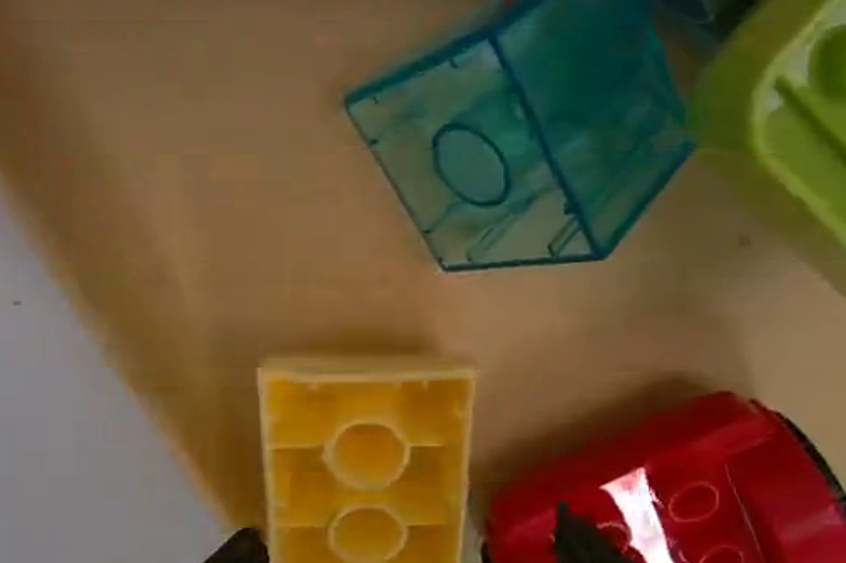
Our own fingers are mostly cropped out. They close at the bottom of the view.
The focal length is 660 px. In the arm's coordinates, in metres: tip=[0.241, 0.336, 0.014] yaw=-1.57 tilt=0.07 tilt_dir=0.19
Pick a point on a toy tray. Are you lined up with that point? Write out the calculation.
Toy tray: at (144, 92)
Spot straight below the gripper: (413, 491)
Error right in the picture ≈ -0.043 m
Error up in the picture ≈ 0.063 m
Picture right, in the arm's axes = (cos(yaw), sin(yaw)) = (cos(-1.57), sin(-1.57)) = (0.001, -1.000)
Picture up, in the arm's axes = (-sin(yaw), cos(yaw)) = (1.000, 0.001)
Move = error right × picture right + error up × picture up = -0.043 × (0.001, -1.000) + 0.063 × (1.000, 0.001) = (0.063, 0.043) m
Goal = tip + move = (0.241, 0.336) + (0.063, 0.043) = (0.304, 0.379) m
Length of the move = √(0.063² + 0.043²) = 0.076 m
Lined up (within 0.02 m)? 0.076 ≥ 0.02, so no
